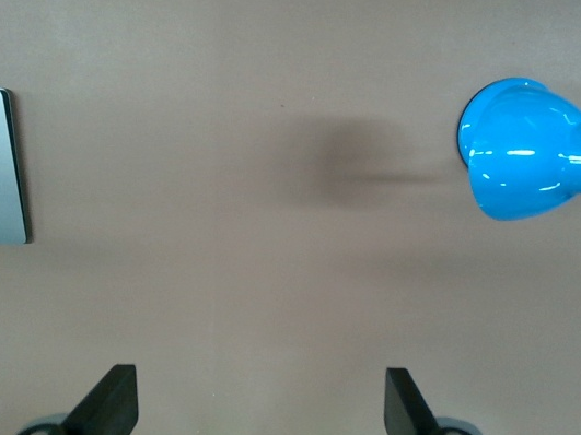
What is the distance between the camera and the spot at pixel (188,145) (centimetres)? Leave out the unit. 57.4
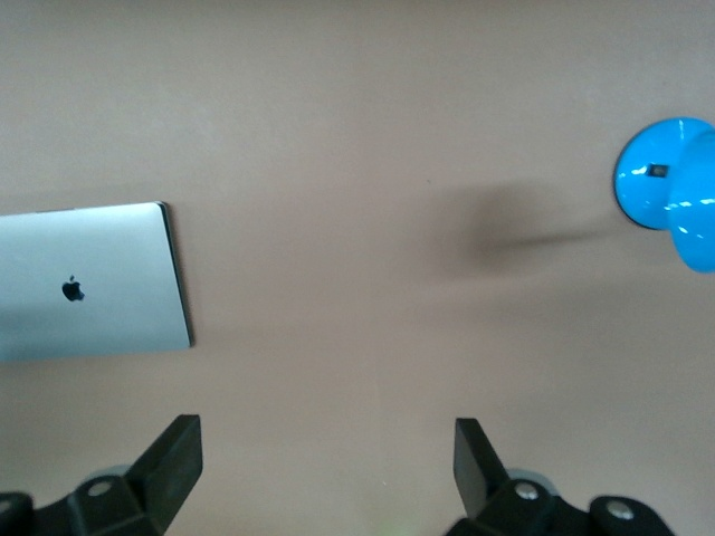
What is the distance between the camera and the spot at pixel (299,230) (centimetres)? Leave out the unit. 58.6
